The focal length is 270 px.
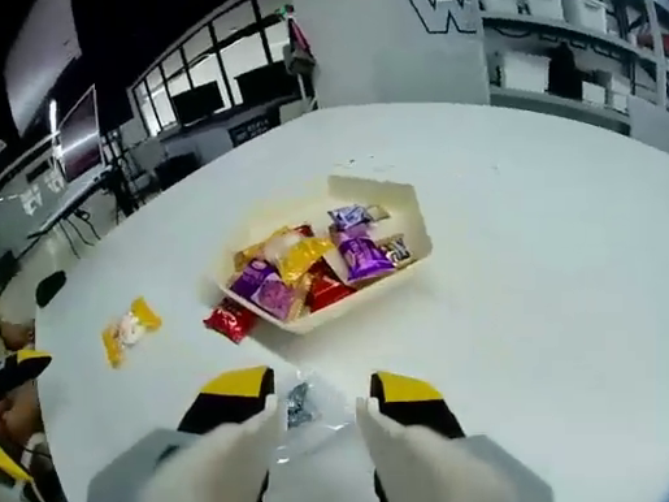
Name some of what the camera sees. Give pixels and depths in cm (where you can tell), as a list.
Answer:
- red sweet (230,320): 20.7 cm
- shallow tan tray (400,203): 28.0 cm
- yellow packet (129,327): 20.7 cm
- small clear packet (305,402)

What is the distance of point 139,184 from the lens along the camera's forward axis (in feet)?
11.34

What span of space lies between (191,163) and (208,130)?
1.330 ft

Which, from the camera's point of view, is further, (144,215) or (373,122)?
(373,122)

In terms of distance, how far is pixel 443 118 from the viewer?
0.61 metres

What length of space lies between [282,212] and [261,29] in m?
3.86

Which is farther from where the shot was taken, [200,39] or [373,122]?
[200,39]

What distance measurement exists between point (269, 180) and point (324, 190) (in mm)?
174

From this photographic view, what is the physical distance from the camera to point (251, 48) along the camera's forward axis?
2945mm

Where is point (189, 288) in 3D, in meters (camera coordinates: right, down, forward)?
(-0.158, 0.041, 0.268)

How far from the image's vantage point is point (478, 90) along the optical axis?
2.666 feet

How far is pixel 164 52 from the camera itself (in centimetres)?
325.6

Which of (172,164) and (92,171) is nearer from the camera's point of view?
(92,171)

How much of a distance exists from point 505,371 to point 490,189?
24.9 centimetres

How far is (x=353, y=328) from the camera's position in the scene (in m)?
0.19

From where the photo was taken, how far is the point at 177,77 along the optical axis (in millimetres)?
3632

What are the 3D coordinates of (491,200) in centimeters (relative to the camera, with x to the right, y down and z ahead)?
(18.9, -5.9, 28.8)

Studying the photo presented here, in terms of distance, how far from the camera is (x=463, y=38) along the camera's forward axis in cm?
161.6
